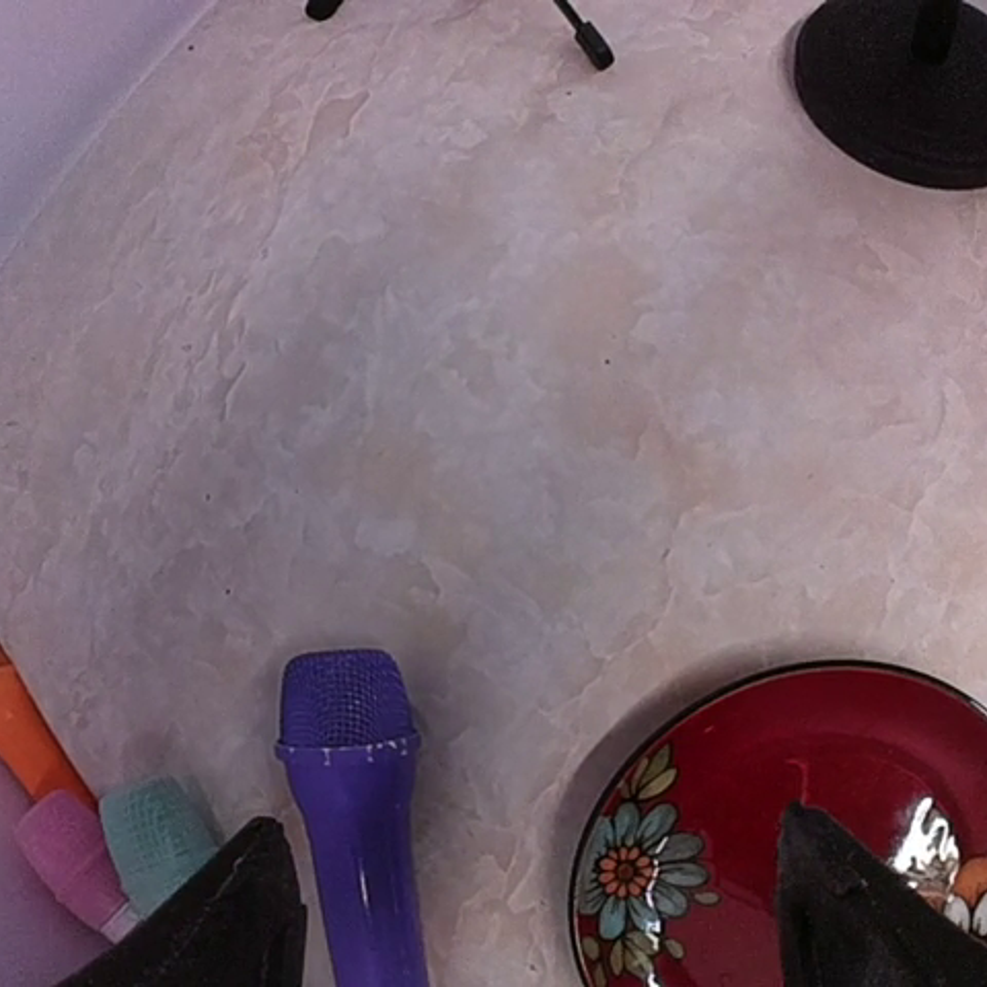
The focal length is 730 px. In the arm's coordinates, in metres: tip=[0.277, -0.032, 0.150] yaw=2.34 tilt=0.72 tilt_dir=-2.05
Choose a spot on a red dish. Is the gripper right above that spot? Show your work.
Red dish: pixel (881, 745)
Spot straight below the gripper: (647, 746)
Error right in the picture ≈ 0.073 m
Error up in the picture ≈ -0.007 m
Picture right, in the arm's axes = (cos(yaw), sin(yaw)) = (cos(2.34), sin(2.34)) = (-0.696, 0.718)
Picture up, in the arm's axes = (-sin(yaw), cos(yaw)) = (-0.718, -0.696)
Move = error right × picture right + error up × picture up = 0.073 × (-0.696, 0.718) + (-0.007) × (-0.718, -0.696) = (-0.046, 0.057) m
Target = tip + move = (0.277, -0.032) + (-0.046, 0.057) = (0.231, 0.025) m
Distance to move = √((-0.046)² + 0.057²) = 0.073 m
Lined up (within 0.02 m)? 0.073 ≥ 0.02, so no
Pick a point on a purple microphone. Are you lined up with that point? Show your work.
Purple microphone: pixel (350, 741)
Spot straight below the gripper: (647, 746)
Error right in the picture ≈ -0.088 m
Error up in the picture ≈ 0.003 m
Picture right, in the arm's axes = (cos(yaw), sin(yaw)) = (cos(2.34), sin(2.34)) = (-0.696, 0.718)
Picture up, in the arm's axes = (-sin(yaw), cos(yaw)) = (-0.718, -0.696)
Move = error right × picture right + error up × picture up = -0.088 × (-0.696, 0.718) + 0.003 × (-0.718, -0.696) = (0.059, -0.065) m
Target = tip + move = (0.277, -0.032) + (0.059, -0.065) = (0.336, -0.097) m
Distance to move = √(0.059² + (-0.065)²) = 0.088 m
Lined up (within 0.02 m)? 0.088 ≥ 0.02, so no
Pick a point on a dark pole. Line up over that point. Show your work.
Dark pole: pixel (930, 31)
Spot straight below the gripper: (647, 746)
Error right in the picture ≈ 0.138 m
Error up in the picture ≈ 0.250 m
Picture right, in the arm's axes = (cos(yaw), sin(yaw)) = (cos(2.34), sin(2.34)) = (-0.696, 0.718)
Picture up, in the arm's axes = (-sin(yaw), cos(yaw)) = (-0.718, -0.696)
Move = error right × picture right + error up × picture up = 0.138 × (-0.696, 0.718) + 0.250 × (-0.718, -0.696) = (-0.276, -0.075) m
Target = tip + move = (0.277, -0.032) + (-0.276, -0.075) = (0.001, -0.107) m
Distance to move = √((-0.276)² + (-0.075)²) = 0.286 m
Lined up to begin with (within 0.02 m)? 0.286 ≥ 0.02, so no
